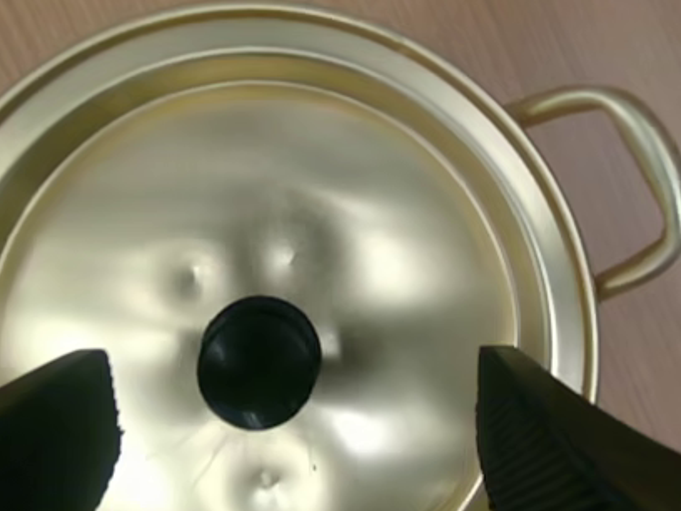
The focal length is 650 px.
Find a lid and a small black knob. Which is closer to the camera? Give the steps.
Lid: pixel (226, 182), depth ≈ 16.8 cm
Small black knob: pixel (259, 361), depth ≈ 13.3 cm
Compare the depths: 13.3 < 16.8
Answer: small black knob
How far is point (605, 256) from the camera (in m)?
0.24
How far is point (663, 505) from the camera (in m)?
0.06
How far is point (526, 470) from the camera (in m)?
0.09
